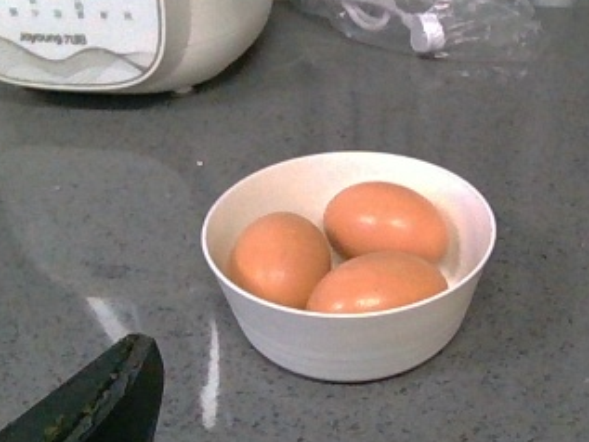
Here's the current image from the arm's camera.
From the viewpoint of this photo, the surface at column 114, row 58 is 19 inches away.
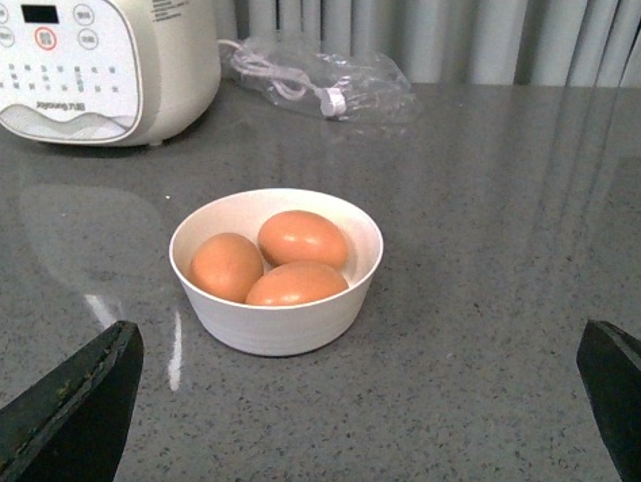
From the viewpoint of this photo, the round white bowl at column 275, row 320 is 10 inches away.
